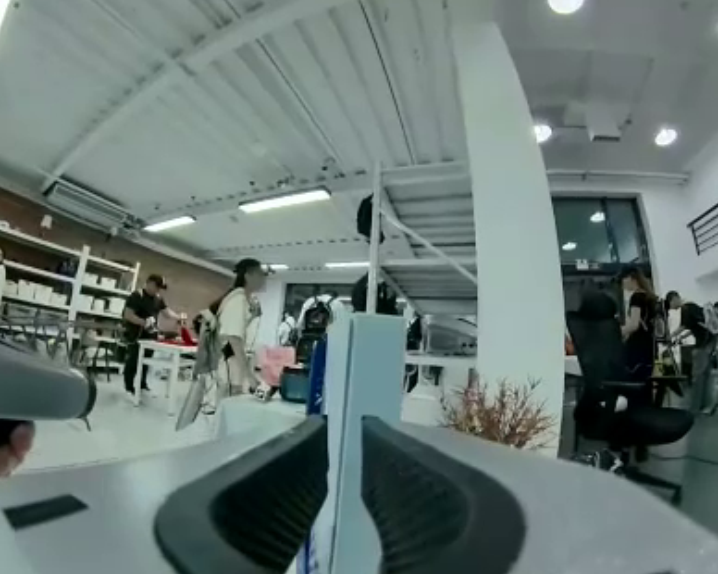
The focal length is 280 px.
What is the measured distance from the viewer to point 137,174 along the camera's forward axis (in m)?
3.049

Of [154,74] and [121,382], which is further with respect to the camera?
[121,382]

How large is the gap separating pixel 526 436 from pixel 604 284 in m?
7.047

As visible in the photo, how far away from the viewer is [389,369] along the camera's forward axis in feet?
0.606

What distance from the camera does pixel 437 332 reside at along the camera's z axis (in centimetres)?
174.4

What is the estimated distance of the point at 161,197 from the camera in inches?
145.87

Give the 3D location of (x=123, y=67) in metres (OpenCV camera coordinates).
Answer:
(-1.893, -1.784, 1.456)

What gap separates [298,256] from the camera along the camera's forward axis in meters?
5.346

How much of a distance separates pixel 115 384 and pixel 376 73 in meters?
5.135

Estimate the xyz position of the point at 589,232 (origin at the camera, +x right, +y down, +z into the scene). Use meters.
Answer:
(5.428, -1.249, 5.508)

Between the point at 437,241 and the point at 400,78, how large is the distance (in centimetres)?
128.0

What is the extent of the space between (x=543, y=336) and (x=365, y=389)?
0.825 metres

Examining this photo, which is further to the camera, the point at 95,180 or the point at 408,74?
the point at 95,180

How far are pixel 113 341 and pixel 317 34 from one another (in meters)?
5.011

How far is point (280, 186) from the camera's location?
3197mm

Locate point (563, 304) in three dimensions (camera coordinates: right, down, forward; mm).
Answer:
(639, 57, 771)

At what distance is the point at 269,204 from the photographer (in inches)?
122.73

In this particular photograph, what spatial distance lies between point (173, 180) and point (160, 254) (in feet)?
7.620

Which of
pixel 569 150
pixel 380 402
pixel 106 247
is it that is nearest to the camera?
pixel 380 402

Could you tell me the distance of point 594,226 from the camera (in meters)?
5.474

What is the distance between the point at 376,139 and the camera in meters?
2.495

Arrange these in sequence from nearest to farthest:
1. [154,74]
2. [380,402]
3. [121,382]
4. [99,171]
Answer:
[380,402] → [154,74] → [99,171] → [121,382]

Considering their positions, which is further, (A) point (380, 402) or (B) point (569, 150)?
(B) point (569, 150)
